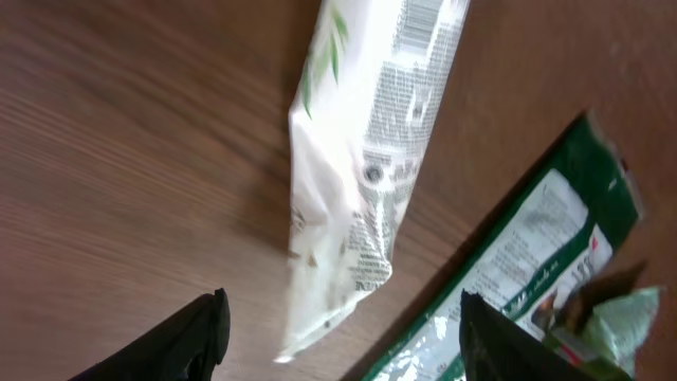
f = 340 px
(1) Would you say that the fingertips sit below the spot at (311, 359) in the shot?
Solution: No.
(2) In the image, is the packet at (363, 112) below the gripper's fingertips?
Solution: No.
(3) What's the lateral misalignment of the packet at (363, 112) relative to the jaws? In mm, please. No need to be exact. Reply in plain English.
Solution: The left/right displacement of the packet at (363, 112) relative to the tool tip is 11 mm to the right.
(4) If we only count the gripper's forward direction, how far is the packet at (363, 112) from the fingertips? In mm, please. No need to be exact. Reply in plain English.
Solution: The fingertips would come level with the packet at (363, 112) after a forward move of 65 mm.
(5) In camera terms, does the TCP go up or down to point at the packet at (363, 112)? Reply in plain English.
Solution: From the wrist cam's viewpoint, getting the tool on the packet at (363, 112) means going up.
